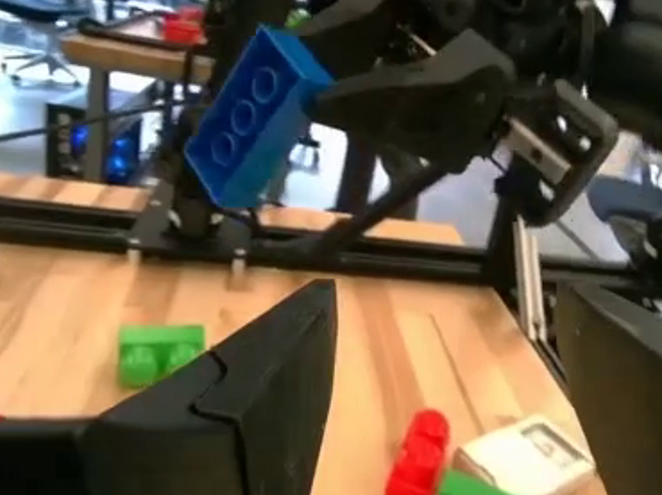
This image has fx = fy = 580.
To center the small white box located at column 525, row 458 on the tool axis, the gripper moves 8 centimeters to the right and 26 centimeters down.
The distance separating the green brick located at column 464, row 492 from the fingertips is 30 centimeters.
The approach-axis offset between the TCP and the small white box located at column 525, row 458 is 23 centimeters.
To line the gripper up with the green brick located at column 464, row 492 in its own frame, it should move 3 centimeters to the right and 24 centimeters down.
